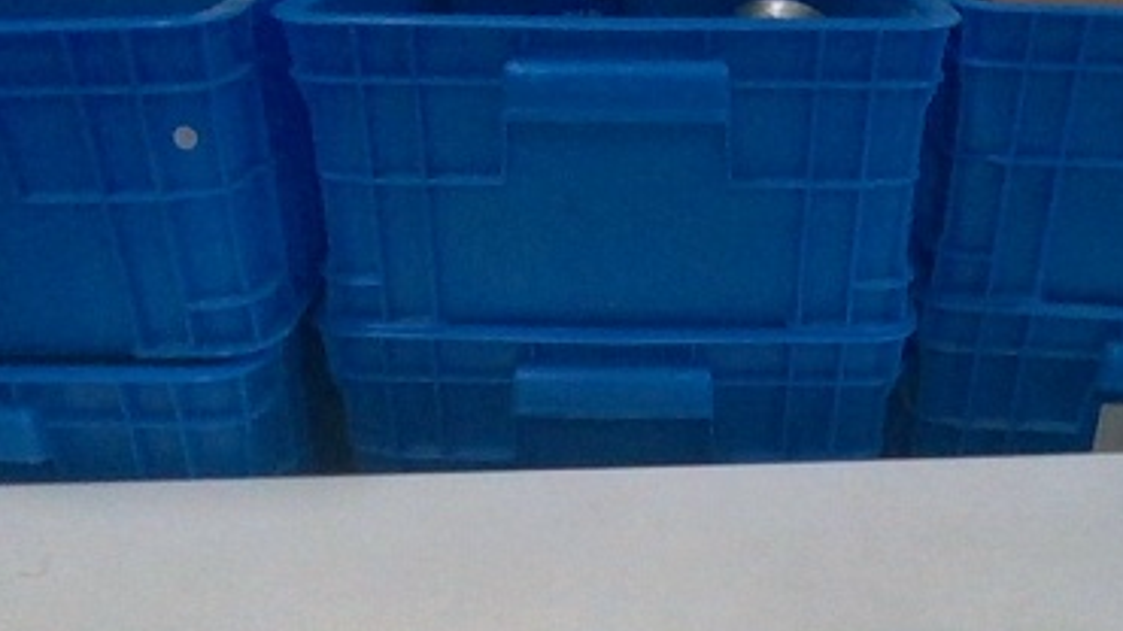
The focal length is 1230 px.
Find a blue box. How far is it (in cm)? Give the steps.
Position in the image: (678, 162)
Edge pixels: (314, 112), (921, 112)
Span in the image = 921 - 314 = 607 px
Physical span ≈ 28.6 cm
Depth = focal length · physical span / span in the image = 1230 · 28.6 / 607 = 58.0 cm
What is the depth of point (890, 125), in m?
0.586
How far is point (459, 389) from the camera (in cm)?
64.7
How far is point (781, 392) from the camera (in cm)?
65.2
